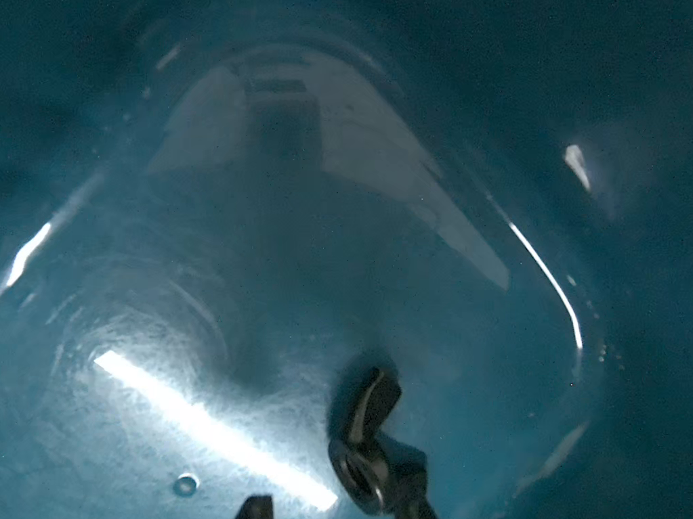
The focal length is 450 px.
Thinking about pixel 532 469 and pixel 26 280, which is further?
pixel 532 469

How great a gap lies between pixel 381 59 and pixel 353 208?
0.104 ft

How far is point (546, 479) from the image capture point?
12.6cm

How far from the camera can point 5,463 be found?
11.3 centimetres

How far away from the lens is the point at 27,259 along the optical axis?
0.336 feet

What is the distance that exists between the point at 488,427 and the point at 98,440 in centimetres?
10.3

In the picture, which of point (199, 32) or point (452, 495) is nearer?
point (199, 32)

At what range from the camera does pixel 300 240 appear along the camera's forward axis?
109mm

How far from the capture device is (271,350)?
0.12 metres

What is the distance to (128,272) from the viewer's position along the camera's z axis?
0.10 meters

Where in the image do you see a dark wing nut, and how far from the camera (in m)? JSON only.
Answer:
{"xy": [364, 423], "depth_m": 0.117}

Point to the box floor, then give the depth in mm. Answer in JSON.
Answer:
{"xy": [115, 430], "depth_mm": 115}

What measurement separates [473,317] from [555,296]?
0.02m

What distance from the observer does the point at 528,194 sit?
0.12 metres

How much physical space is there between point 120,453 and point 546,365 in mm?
115

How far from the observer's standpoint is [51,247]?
0.10m

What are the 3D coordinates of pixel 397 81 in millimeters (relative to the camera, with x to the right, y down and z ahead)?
(11, -38, 104)

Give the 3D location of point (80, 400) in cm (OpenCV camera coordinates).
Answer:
(-6.6, 3.3, 11.2)
